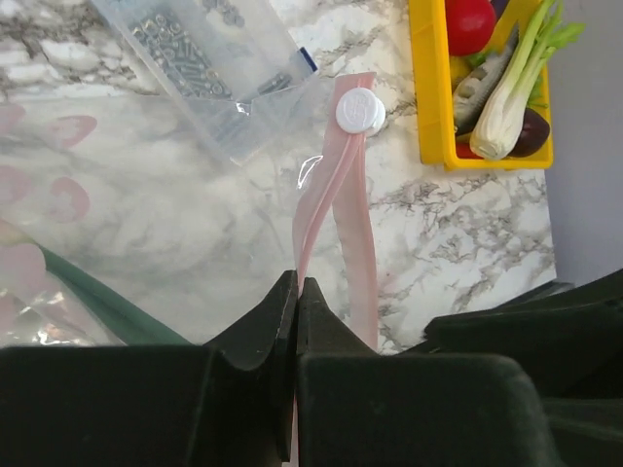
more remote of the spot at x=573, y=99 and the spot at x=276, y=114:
The spot at x=573, y=99
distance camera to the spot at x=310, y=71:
38.7 centimeters
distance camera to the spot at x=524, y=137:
55.2 centimeters
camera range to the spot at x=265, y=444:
6.8 centimeters
